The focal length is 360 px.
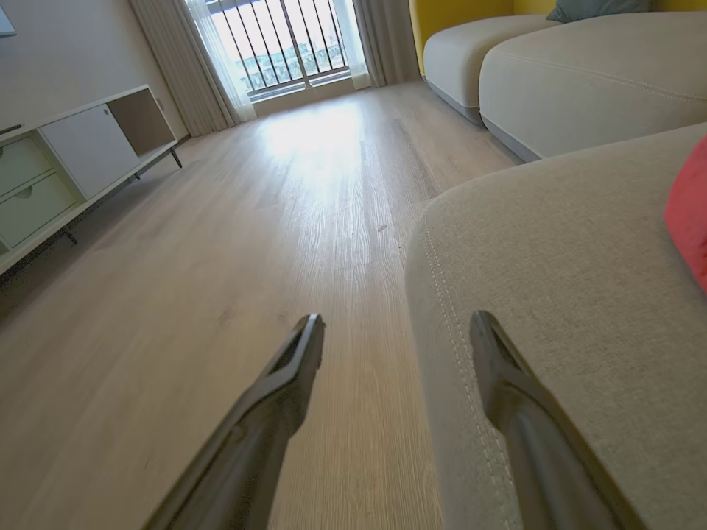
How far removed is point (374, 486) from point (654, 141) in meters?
0.528

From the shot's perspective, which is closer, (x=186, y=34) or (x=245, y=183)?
(x=245, y=183)

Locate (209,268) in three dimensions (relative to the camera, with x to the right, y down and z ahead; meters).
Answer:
(-0.440, 0.011, 1.174)

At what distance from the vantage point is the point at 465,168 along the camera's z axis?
4.145ft

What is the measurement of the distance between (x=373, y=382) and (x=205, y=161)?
219.6cm

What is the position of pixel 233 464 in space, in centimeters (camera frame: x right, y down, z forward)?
(-2.1, 3.5, 6.6)

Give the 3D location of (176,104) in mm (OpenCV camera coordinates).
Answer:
(-1478, -1351, 3194)

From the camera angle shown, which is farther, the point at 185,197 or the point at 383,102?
the point at 383,102

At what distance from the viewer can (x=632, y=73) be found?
1.917 feet

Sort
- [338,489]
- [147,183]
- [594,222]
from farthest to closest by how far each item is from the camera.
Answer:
[147,183]
[338,489]
[594,222]

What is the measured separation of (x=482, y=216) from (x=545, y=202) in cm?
5.3

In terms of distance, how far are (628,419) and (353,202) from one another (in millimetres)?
1184

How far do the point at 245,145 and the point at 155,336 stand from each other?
1840mm

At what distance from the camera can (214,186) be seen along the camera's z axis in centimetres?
189.1

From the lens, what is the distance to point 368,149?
5.683 ft

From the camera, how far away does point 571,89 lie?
2.419ft

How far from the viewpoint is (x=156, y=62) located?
303.3 centimetres

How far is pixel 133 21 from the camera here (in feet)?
9.344

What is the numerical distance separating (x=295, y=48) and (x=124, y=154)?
6.490ft

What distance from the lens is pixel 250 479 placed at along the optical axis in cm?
6.6

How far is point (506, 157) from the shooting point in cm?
124.0

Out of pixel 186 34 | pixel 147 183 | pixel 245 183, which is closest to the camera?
pixel 245 183

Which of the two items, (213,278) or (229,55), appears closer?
(213,278)
